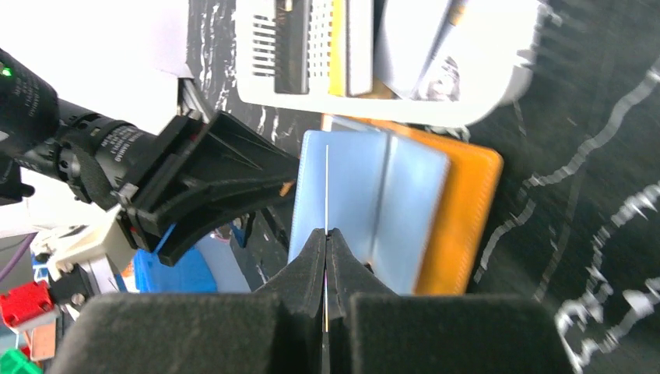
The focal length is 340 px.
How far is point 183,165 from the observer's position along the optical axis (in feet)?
0.727

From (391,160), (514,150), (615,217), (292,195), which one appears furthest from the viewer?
(292,195)

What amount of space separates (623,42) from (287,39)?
0.810 feet

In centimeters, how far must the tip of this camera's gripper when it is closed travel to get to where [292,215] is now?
20.5

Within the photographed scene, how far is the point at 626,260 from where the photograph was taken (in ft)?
0.420

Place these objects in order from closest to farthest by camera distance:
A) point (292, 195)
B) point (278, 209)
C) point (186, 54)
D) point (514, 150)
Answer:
point (514, 150), point (292, 195), point (278, 209), point (186, 54)

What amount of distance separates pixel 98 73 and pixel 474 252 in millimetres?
705

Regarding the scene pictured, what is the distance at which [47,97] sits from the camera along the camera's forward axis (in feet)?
0.665

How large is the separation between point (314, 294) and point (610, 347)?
0.136m

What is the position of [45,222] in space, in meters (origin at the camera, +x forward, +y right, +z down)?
(0.385, -0.329, 0.037)

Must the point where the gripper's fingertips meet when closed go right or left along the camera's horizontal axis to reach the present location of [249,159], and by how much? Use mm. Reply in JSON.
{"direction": "left", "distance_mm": 58}

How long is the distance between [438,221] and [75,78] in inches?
27.26

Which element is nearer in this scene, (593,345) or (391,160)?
(593,345)

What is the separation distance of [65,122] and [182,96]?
0.528m

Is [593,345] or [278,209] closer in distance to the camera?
[593,345]

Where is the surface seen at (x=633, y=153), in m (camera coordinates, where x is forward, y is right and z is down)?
(0.124, 0.112, -0.014)

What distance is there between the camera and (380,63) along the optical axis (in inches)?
7.89

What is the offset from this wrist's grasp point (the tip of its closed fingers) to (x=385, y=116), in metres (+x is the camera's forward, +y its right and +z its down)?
(0.018, 0.029, -0.056)

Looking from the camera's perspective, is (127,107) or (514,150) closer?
(514,150)

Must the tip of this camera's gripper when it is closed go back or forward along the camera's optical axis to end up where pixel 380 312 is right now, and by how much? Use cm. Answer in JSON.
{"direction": "back", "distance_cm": 11.7}

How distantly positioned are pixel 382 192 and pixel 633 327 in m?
0.130

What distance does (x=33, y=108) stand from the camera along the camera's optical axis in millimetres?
193

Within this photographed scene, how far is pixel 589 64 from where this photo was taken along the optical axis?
132 millimetres

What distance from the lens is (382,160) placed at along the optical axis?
0.690 feet

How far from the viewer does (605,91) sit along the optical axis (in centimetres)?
12.8

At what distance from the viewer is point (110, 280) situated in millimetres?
199

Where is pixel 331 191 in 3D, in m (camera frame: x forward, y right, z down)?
(0.198, 0.001, 0.000)
